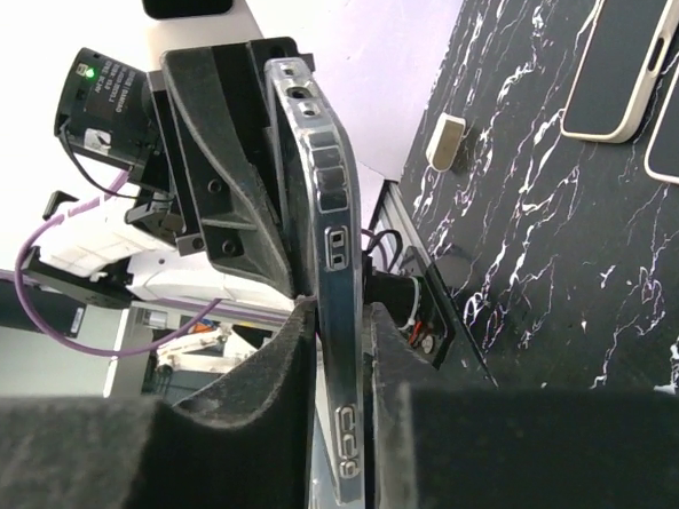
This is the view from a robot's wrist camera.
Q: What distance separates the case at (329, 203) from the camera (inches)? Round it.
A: 4 in.
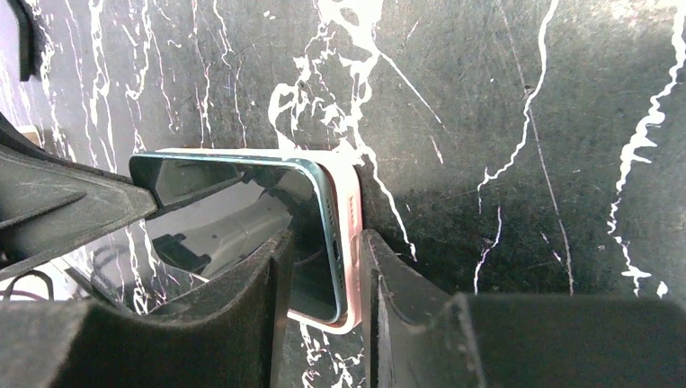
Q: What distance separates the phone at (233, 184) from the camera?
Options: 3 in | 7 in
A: 7 in
